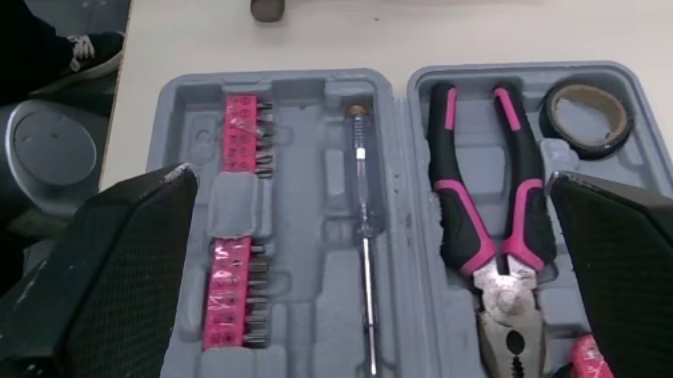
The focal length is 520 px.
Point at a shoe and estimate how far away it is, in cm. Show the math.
Position in the image: (97, 51)
Edges: (69, 36), (83, 80)
Size in the image = sqrt((83 - 69)^2 + (80 - 36)^2) = 46 px
Physical size: about 9.6 cm
Depth = focal length * physical size / size in the image = 520 * 9.6 / 46 = 108.5 cm
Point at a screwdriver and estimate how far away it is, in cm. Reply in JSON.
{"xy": [357, 116], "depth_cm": 26.0}
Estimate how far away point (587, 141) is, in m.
0.252
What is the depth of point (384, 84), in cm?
26.3
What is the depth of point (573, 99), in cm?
27.0
